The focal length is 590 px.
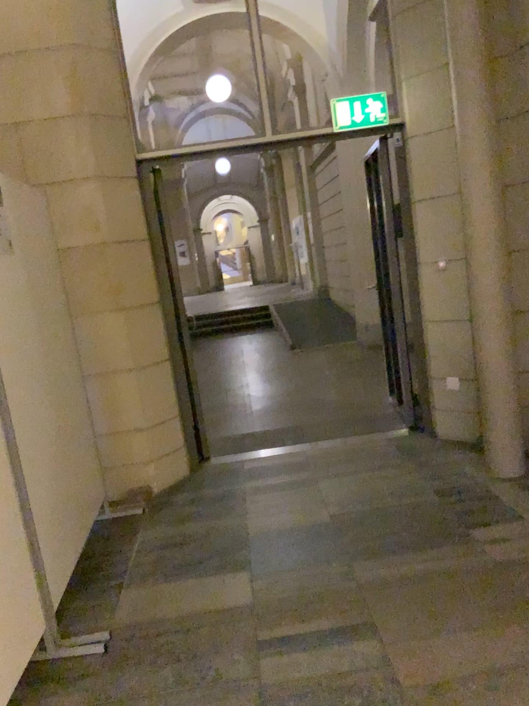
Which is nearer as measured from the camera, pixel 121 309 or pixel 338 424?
pixel 121 309

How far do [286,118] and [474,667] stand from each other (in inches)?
133

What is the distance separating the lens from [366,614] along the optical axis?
227cm

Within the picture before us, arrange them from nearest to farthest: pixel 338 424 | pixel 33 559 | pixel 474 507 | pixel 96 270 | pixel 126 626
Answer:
pixel 33 559 → pixel 126 626 → pixel 474 507 → pixel 96 270 → pixel 338 424

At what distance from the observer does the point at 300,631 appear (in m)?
2.22

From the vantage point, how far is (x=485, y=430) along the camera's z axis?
3.46 m

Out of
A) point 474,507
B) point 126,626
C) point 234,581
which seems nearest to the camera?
point 126,626

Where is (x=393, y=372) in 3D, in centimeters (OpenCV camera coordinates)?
(105, 22, 474)

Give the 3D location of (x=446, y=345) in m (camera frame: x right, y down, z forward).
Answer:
(1.23, 0.00, 3.95)

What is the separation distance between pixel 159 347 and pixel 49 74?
5.82 feet

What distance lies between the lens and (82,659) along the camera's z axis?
224 centimetres

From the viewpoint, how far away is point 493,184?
3203mm

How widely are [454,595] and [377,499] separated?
973 millimetres

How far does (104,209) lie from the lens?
11.9 ft

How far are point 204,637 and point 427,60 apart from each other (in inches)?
135

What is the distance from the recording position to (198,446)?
439 cm

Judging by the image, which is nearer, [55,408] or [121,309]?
[55,408]

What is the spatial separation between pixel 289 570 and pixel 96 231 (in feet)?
7.51

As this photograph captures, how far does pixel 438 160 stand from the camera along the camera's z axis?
3.73m

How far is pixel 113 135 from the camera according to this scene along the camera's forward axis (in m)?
3.63

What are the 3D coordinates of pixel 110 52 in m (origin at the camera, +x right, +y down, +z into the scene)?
(-0.94, -1.80, 3.61)

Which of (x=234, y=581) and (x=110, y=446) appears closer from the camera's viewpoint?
(x=234, y=581)

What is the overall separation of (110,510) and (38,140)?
7.53 ft
